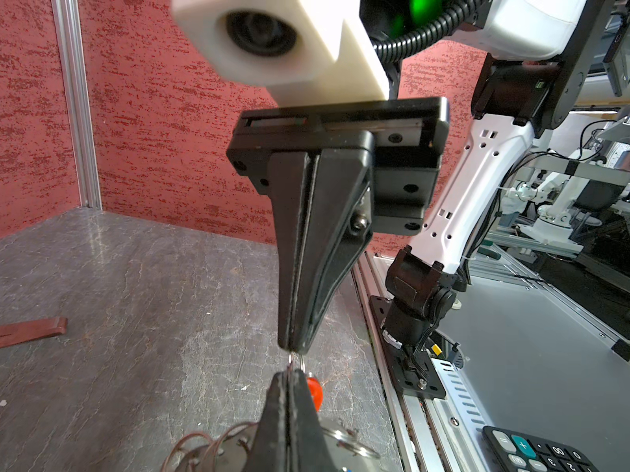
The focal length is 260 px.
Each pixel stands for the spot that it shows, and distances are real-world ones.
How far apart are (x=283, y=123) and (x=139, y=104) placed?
680mm

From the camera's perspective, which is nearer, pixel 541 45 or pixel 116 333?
pixel 541 45

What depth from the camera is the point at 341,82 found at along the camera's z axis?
0.350 ft

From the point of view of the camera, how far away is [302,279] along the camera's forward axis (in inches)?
4.30

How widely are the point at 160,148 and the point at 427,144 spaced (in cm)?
70.9

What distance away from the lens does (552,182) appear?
3.624 ft

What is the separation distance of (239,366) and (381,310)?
285mm

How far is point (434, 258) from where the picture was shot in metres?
0.383

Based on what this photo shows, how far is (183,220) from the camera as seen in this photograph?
2.351 ft

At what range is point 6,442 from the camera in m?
0.218

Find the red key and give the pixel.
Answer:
[315, 393]

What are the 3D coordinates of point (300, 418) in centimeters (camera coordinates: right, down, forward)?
(-0.4, 4.6, 7.2)

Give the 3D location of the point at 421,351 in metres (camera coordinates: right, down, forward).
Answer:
(0.162, 0.168, 0.434)

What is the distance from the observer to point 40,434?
0.230m

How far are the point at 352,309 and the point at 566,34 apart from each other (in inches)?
17.07

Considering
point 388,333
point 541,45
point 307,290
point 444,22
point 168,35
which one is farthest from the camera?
point 168,35

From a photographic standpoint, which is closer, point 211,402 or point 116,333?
point 211,402

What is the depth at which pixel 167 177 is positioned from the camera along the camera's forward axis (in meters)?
0.670
